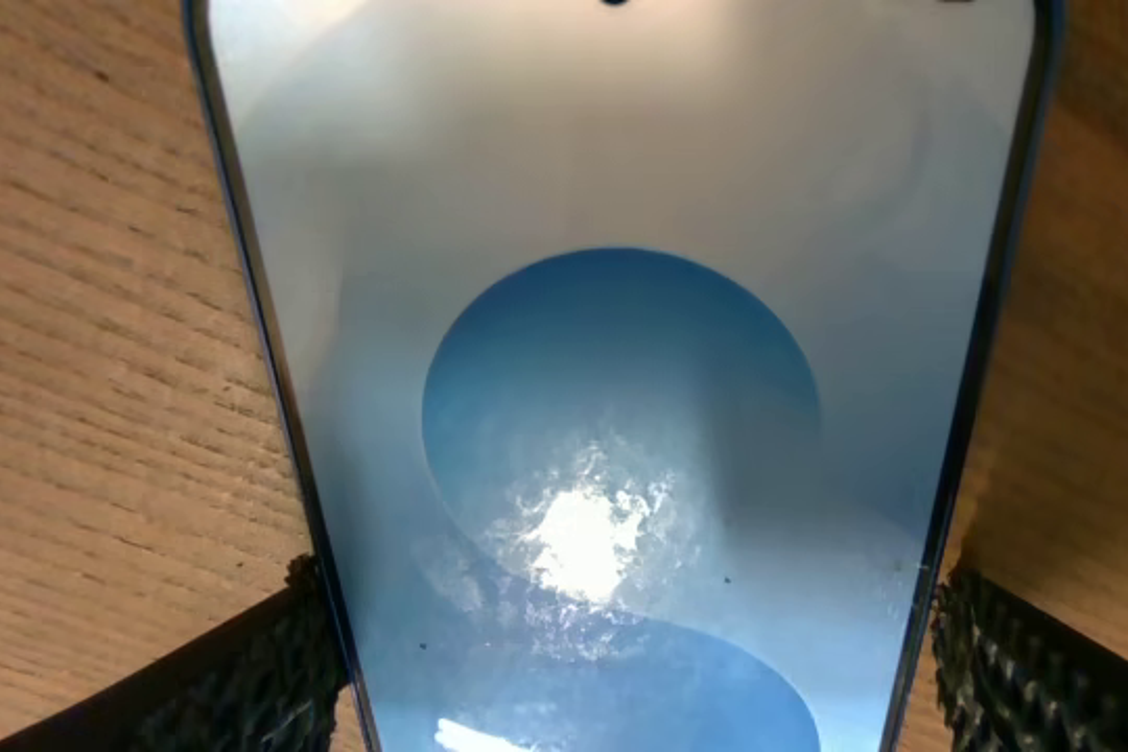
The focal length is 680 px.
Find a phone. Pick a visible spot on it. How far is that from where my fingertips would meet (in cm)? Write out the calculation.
Where the fingertips would meet: pixel (642, 617), depth ≈ 9.5 cm
Phone: pixel (627, 220), depth ≈ 7.1 cm
Forward = object depth - fingertip depth = 7.1 - 9.5 = -2.4 cm
Right of the fingertips ≈ -0.1 cm
Down from the fingertips ≈ -5.0 cm
Total distance = √(forward² + right² + down²) = √((-2.4)² + (-0.1)² + (-5.0)²) = 5.5 cm
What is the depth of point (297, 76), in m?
0.066
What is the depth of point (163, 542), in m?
0.092
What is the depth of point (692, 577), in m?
0.087
